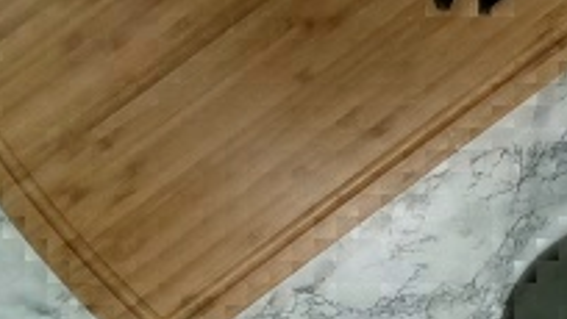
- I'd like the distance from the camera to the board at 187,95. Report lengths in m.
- 0.494 metres
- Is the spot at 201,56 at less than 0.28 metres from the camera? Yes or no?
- no
